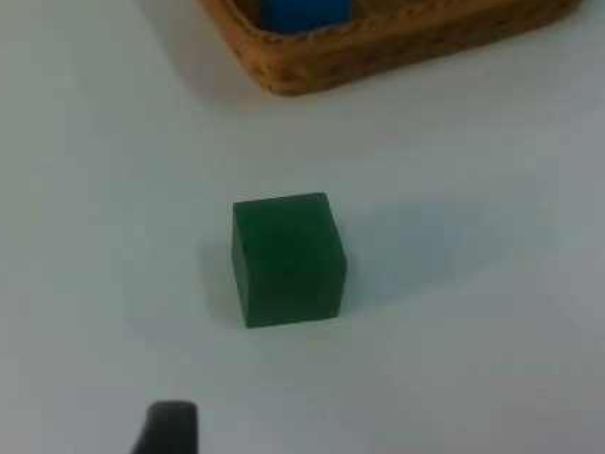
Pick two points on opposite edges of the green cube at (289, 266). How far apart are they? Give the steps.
True span ≈ 6.4 cm
Edges: (282, 198), (296, 321)
Span in the image = √((296 - 282)² + (321 - 198)²) = 124 px
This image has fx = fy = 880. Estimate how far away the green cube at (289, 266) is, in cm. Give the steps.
Distance = focal length × true span / span in the image = 880 × 6.4 / 124 = 45.4 cm
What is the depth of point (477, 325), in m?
0.46
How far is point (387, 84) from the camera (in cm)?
58.0
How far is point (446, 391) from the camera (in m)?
0.44
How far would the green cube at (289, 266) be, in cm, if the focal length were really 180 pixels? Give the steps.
Distance = focal length × true span / span in the image = 180 × 6.4 / 124 = 9.3 cm
